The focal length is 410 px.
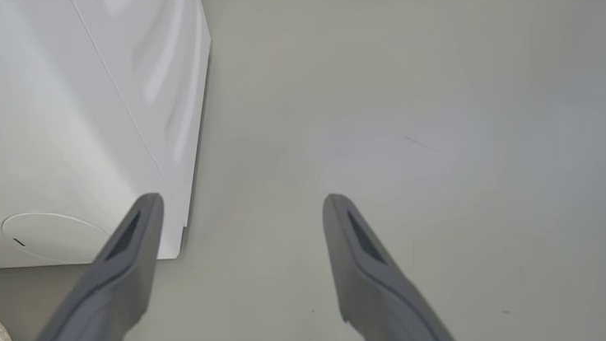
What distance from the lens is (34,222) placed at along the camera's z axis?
1.116 feet

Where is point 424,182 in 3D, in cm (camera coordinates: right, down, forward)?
(13.0, 1.2, 47.3)

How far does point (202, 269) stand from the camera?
0.424 metres

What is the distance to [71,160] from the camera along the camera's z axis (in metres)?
0.273

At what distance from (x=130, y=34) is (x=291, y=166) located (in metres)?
0.251

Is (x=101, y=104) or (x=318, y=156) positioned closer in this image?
(x=101, y=104)

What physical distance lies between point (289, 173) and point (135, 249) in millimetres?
416

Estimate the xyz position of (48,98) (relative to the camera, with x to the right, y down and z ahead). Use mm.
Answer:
(-156, -44, 224)

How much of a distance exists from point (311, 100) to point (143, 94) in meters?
0.277

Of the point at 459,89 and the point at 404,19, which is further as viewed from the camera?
the point at 404,19

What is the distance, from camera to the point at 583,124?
0.504 meters

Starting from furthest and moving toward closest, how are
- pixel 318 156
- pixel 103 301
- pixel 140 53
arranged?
pixel 318 156, pixel 140 53, pixel 103 301

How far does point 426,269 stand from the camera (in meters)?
0.412

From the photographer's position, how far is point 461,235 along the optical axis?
43.1cm

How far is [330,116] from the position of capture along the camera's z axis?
21.59 inches

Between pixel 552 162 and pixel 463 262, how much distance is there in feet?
0.526

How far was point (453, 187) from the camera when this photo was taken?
0.466m

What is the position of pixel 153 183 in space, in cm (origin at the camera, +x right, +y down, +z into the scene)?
(-13.5, 1.3, 35.4)

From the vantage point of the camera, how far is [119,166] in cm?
29.1

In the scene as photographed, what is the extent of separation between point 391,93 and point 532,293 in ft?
0.923

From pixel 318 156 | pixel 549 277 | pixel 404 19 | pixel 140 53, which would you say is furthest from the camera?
pixel 404 19

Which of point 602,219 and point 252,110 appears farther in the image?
point 252,110

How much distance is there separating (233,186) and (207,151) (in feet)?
0.235
